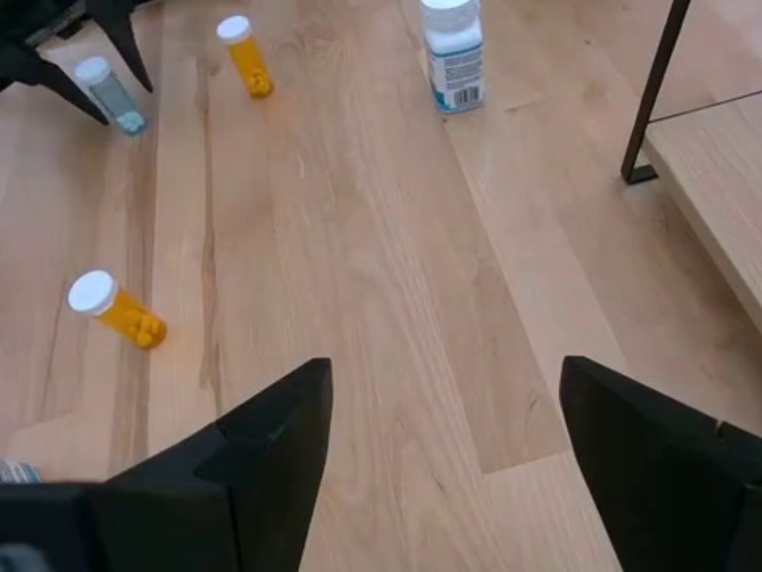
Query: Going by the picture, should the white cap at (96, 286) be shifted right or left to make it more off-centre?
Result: left
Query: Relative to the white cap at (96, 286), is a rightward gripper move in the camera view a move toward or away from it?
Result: away from
